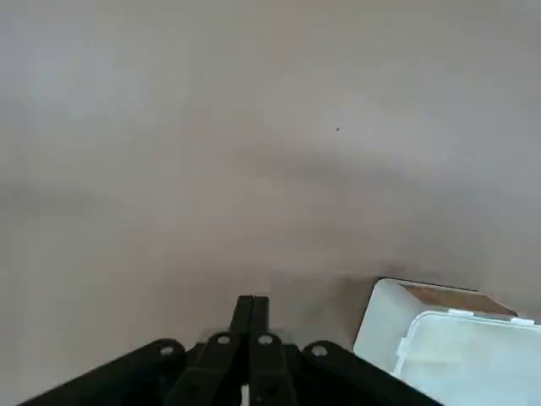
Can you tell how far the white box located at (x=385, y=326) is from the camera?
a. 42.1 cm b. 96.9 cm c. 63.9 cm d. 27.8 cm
a. 42.1 cm
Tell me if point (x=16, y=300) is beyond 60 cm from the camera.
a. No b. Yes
a. No
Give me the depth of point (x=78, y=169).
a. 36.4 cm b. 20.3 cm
a. 36.4 cm
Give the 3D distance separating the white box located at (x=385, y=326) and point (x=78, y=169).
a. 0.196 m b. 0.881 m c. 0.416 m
c. 0.416 m
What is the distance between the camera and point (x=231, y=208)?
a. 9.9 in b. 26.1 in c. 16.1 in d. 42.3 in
c. 16.1 in
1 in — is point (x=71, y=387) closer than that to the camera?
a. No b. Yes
a. No
